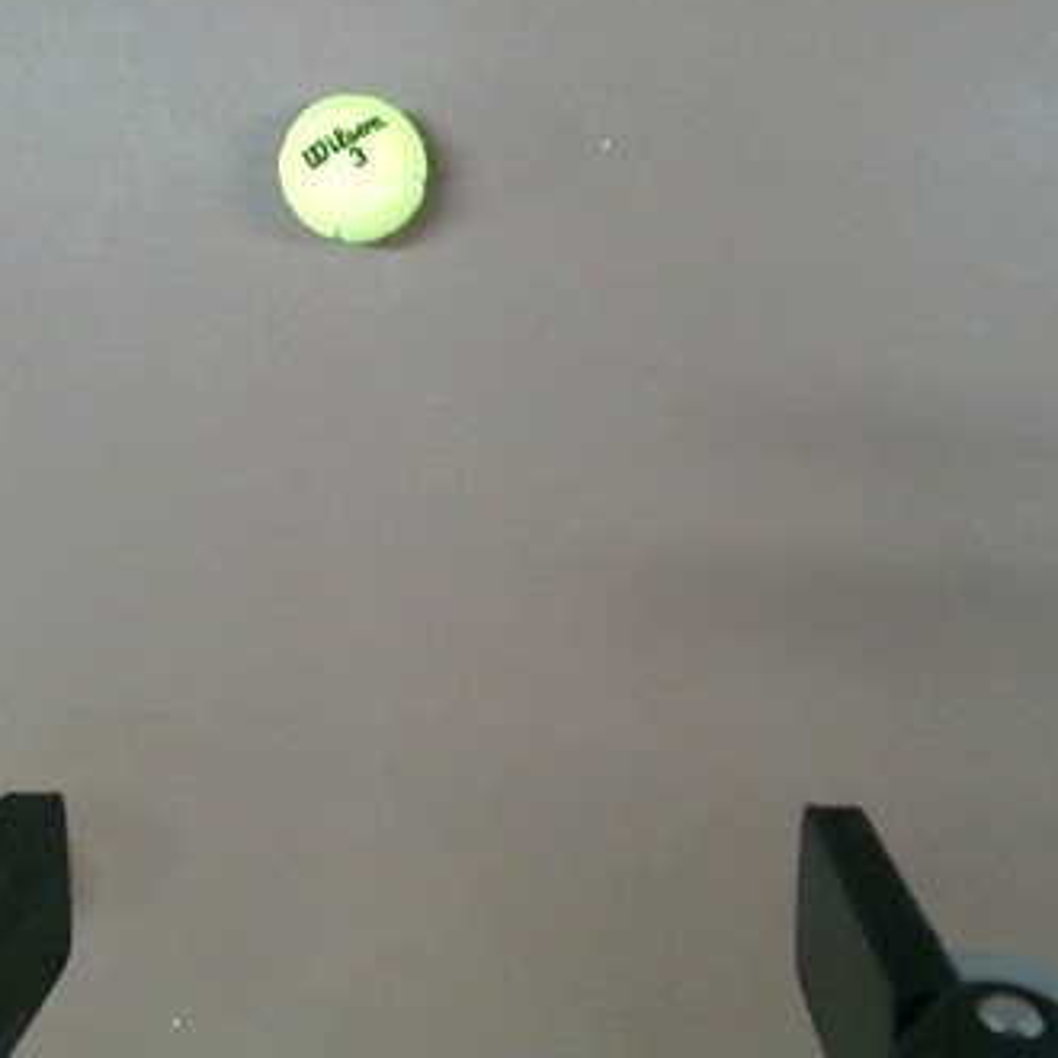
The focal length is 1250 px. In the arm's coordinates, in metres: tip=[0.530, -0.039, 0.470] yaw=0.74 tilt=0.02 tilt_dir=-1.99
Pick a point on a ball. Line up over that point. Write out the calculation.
Ball: pixel (351, 165)
Where the gripper would land: (510, 438)
Gap right in the image: about -0.068 m
Gap up in the image: about 0.132 m
Image right, in the arm's axes = (cos(yaw), sin(yaw)) = (cos(0.74), sin(0.74)) = (0.738, 0.674)
Image up, in the arm's axes = (-sin(yaw), cos(yaw)) = (-0.674, 0.738)
Move = gap right * image right + gap up * image up = -0.068 * (0.738, 0.674) + 0.132 * (-0.674, 0.738) = (-0.139, 0.052) m
Goal = tip + move = (0.530, -0.039) + (-0.139, 0.052) = (0.391, 0.013) m
Distance to move = sqrt((-0.139)^2 + 0.052^2) = 0.148 m
Lined up to begin with (within 0.02 m)? 0.148 >= 0.02, so no
